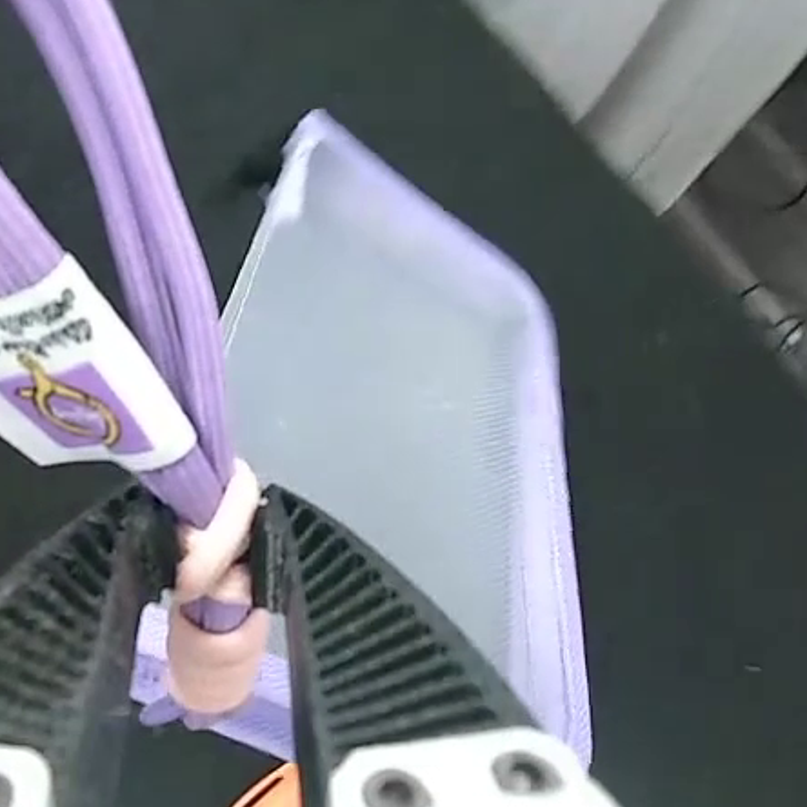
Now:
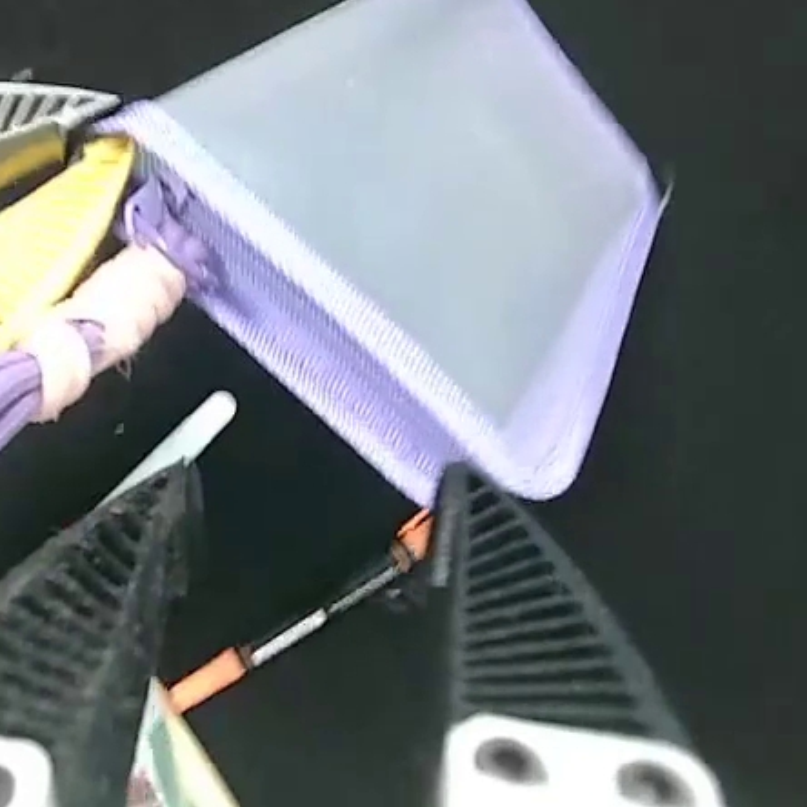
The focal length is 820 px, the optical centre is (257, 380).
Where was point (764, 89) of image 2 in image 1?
[562, 272]
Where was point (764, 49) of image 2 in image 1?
[556, 234]
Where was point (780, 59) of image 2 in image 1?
[573, 241]
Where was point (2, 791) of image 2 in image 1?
on the gripper
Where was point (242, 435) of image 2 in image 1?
hidden
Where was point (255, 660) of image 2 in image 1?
out of view
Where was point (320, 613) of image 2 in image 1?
out of view
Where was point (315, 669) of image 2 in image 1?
out of view
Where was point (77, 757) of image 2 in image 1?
on the gripper
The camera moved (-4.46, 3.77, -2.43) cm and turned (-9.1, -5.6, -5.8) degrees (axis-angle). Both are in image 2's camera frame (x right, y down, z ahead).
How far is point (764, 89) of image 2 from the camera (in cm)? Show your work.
Match in image 1: (562, 272)
Lens distortion: small
Without the rotation = (562, 272) rotated by (9.1, 5.6, 5.8) degrees = (686, 166)
Disparity in x = 686 − 764 = -78 px
Pixels from centre = 686 − 257 = 429 px
Depth = (focal length × move right − pixels from centre × move ahead) / disparity = (820 × (-4.46) − 429 × (-2.43)) / (-78) = (-3657.2 − (-1042.47)) / (-78) = -2614.73 / (-78) = 33.5 cm
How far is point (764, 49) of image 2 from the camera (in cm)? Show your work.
Match in image 1: (556, 234)
Lens distortion: small
Without the rotation = (556, 234) rotated by (9.1, 5.6, 5.8) degrees = (687, 124)
Disparity in x = 687 − 764 = -77 px
Pixels from centre = 687 − 257 = 430 px
Depth = (focal length × move right − pixels from centre × move ahead) / disparity = (820 × (-4.46) − 430 × (-2.43)) / (-77) = (-3657.2 − (-1044.9)) / (-77) = -2612.3 / (-77) = 33.9 cm
